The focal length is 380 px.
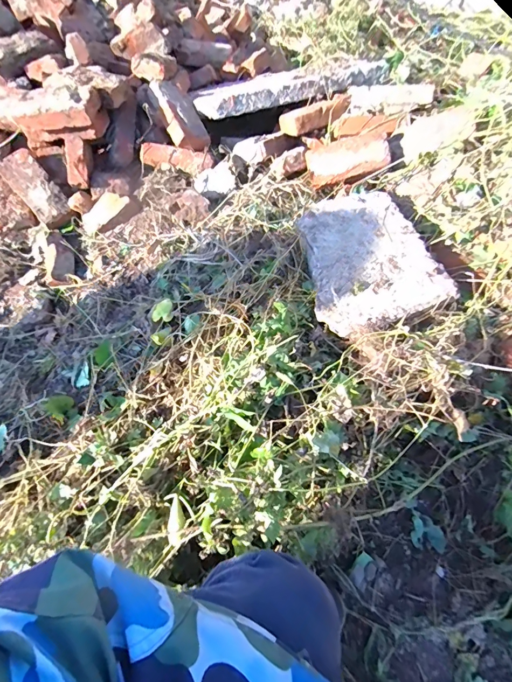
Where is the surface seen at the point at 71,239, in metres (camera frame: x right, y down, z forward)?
(-0.578, -0.319, 1.178)

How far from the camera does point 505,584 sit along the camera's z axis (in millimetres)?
673

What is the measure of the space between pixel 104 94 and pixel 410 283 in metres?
1.031

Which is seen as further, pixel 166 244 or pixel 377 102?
pixel 377 102

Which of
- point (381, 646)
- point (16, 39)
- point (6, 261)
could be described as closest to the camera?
point (381, 646)

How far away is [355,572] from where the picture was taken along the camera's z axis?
27.02 inches

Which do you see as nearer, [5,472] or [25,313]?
[5,472]

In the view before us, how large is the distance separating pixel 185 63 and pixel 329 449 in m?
1.689

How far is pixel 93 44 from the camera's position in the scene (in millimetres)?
1420

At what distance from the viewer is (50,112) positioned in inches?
41.85

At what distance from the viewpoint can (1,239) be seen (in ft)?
3.768

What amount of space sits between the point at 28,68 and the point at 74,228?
0.549 m

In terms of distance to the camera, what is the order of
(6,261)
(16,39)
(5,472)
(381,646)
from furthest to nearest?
(16,39)
(6,261)
(5,472)
(381,646)

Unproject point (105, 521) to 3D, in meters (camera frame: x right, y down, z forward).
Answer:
(-0.263, 0.316, 0.655)

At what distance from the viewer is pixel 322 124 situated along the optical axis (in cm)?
118.2

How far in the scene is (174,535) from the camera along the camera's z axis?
0.580m

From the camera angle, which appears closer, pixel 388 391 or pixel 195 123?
pixel 388 391

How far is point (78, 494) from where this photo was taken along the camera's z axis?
68.8cm

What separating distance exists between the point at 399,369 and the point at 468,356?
0.172 metres

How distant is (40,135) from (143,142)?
0.300 meters

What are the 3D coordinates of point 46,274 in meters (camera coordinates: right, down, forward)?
(-0.617, -0.196, 1.106)

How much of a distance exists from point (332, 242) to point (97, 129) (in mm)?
790

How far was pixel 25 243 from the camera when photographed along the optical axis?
115.2 cm
